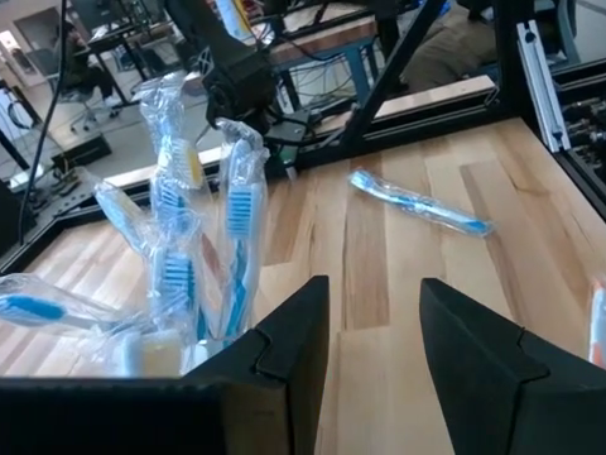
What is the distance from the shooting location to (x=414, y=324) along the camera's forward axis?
311 millimetres

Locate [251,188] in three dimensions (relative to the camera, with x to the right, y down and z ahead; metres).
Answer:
(-0.024, -0.018, 0.198)

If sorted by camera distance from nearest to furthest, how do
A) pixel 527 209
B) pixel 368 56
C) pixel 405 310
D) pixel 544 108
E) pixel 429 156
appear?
pixel 405 310
pixel 527 209
pixel 544 108
pixel 429 156
pixel 368 56

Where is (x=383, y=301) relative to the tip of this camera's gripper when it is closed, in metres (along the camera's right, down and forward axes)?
(0.049, 0.043, 0.234)

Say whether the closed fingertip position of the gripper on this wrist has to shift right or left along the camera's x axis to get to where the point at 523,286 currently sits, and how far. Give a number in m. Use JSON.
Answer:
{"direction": "right", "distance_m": 0.151}

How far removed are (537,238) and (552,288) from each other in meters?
0.060

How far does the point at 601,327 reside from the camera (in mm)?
241

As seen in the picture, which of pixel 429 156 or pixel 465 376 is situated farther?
pixel 429 156

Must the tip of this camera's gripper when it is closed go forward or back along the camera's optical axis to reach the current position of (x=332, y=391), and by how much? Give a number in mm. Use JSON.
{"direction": "forward", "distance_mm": 181}

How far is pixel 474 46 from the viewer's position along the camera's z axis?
190.5 centimetres

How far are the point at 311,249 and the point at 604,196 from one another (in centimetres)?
28.4

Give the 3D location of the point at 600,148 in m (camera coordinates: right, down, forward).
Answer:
(0.399, -0.106, 0.513)

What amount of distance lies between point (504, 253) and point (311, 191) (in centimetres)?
27.1

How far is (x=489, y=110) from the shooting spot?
1.697 feet

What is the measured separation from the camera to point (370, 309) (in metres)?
0.339

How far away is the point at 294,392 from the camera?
6.4 cm

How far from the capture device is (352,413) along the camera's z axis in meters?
0.269

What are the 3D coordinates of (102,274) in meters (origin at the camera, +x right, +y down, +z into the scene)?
(-0.257, 0.061, 0.548)

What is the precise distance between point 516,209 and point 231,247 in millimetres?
291

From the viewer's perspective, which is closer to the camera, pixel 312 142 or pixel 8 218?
pixel 312 142

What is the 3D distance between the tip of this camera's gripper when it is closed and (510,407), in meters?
0.051

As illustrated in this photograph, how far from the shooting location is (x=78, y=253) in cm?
62.9

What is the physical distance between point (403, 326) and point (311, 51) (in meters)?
1.316

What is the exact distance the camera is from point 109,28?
187.24 inches

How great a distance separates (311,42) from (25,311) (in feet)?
4.600

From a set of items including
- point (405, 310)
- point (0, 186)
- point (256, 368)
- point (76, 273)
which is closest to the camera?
point (256, 368)

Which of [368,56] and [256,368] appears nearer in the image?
[256,368]
